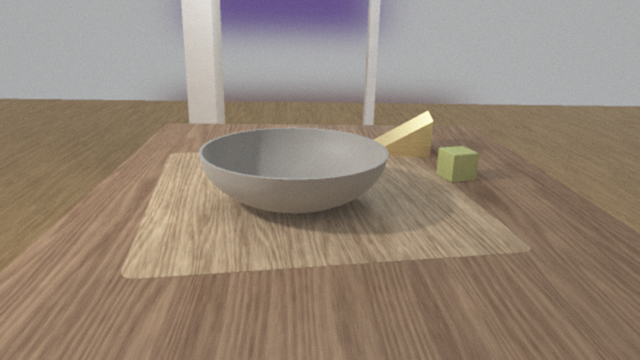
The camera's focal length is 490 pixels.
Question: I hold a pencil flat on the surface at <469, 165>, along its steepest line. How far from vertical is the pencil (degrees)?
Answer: around 0 deg

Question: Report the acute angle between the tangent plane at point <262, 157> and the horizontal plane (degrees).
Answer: around 46 deg

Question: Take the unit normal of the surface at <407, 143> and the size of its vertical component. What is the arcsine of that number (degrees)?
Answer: around 0 deg

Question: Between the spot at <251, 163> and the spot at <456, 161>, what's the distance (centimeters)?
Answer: around 24.7 centimeters

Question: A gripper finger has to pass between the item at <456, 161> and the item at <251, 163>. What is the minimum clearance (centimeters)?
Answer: around 10.0 centimeters

